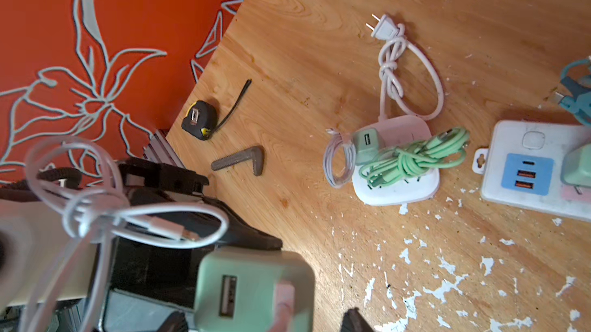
Considering only the image's vertical axis, the way the white power strip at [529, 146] lies from the pale green plug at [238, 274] is up.
Direction to move the gripper sideways, toward the white power strip: right.
For the pale green plug to get to the white power strip, it must be dragged across the image to the right.
